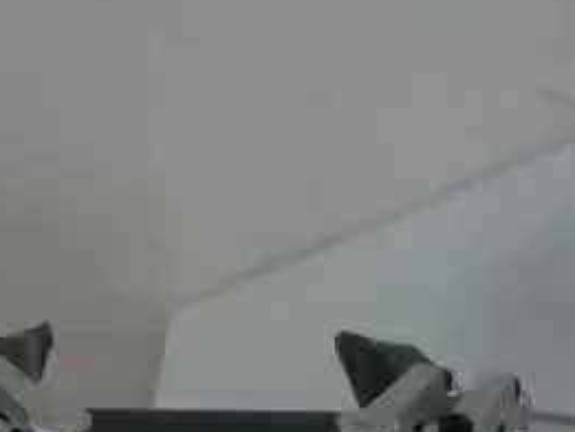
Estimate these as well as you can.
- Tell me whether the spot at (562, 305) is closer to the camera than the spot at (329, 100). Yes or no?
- Yes
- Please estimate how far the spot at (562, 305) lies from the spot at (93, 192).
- 441 mm
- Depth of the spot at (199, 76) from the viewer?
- 689 mm
